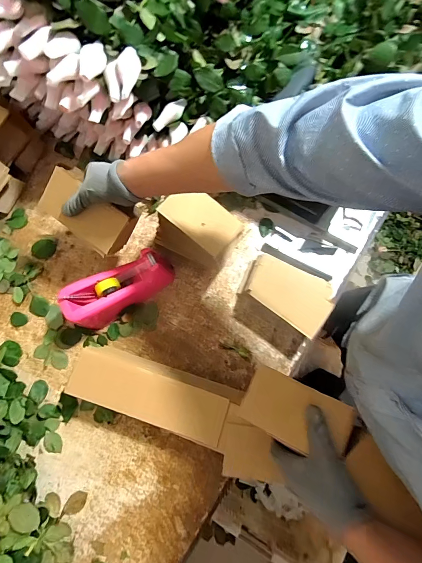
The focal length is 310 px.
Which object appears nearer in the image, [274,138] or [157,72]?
[274,138]

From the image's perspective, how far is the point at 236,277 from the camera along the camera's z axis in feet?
2.185

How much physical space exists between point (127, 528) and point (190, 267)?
48.2cm

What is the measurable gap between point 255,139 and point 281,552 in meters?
1.173

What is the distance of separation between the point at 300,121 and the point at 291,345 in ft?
1.471

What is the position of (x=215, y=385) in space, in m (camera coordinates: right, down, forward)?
(0.009, 0.193, 0.597)

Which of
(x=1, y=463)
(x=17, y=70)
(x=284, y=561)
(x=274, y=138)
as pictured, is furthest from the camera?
(x=284, y=561)

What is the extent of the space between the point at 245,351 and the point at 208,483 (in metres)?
0.240

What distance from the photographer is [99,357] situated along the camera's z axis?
1.851 ft

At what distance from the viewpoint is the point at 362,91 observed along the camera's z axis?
238mm

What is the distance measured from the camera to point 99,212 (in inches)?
20.34

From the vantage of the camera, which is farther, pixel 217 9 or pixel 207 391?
pixel 217 9

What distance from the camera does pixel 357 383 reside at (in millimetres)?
395

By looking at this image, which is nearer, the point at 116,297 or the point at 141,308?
the point at 116,297

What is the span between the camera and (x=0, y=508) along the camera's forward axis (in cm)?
56.3

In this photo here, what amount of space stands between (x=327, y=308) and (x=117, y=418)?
441 millimetres

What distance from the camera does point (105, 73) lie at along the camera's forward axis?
48.7 centimetres

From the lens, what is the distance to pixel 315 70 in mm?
567

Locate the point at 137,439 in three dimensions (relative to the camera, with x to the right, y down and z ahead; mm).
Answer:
(-137, 295, 608)

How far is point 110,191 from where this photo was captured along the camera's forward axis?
456 mm

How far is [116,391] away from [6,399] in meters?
0.233

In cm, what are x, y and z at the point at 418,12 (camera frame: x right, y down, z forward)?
(44.7, -57.7, 62.8)

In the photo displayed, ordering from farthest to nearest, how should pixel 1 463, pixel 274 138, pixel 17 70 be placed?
pixel 1 463, pixel 17 70, pixel 274 138
